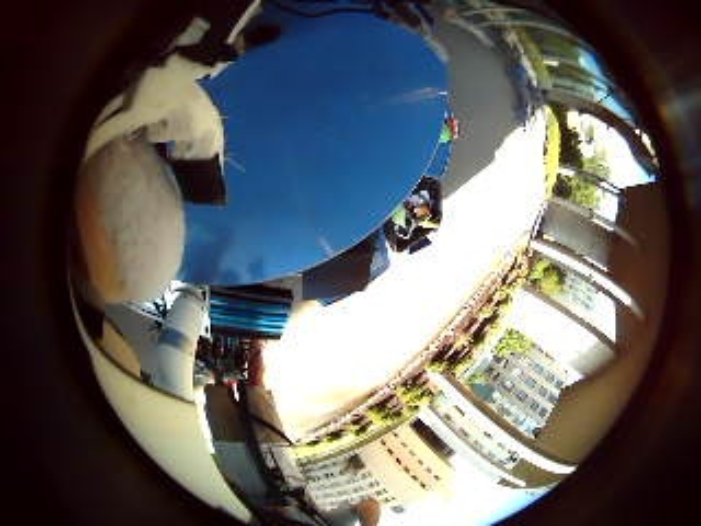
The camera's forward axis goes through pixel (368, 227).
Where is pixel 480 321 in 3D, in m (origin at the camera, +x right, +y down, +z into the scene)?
(3.578, 2.462, 4.206)

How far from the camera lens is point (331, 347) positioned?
1695 mm

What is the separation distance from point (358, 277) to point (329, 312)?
0.866m

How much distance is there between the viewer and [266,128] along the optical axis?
0.733 ft

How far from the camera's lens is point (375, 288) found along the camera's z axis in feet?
5.628

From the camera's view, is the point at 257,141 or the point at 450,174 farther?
the point at 450,174

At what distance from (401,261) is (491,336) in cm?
555.6

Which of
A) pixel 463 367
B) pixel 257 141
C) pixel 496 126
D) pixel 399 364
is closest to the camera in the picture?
pixel 257 141

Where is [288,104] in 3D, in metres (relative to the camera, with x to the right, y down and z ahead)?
(-0.144, -0.252, 0.222)

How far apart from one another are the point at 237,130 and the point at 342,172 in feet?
0.728

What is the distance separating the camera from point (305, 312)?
1.321 meters

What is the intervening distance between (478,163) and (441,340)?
164.88 inches

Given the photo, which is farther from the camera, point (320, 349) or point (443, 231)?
point (443, 231)

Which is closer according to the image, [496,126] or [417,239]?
[417,239]

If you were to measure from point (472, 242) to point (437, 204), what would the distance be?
2.047 m

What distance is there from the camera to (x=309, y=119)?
25.4cm

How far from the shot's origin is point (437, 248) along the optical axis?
211.0 centimetres

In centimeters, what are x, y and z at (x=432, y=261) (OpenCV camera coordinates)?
(90.2, 26.6, 216.5)

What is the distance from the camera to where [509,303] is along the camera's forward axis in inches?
172.17

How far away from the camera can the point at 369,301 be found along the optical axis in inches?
68.15

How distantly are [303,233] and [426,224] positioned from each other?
1.097 m

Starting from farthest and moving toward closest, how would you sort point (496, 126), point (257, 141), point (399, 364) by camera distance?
1. point (399, 364)
2. point (496, 126)
3. point (257, 141)

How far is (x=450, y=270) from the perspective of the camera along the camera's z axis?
8.494 feet
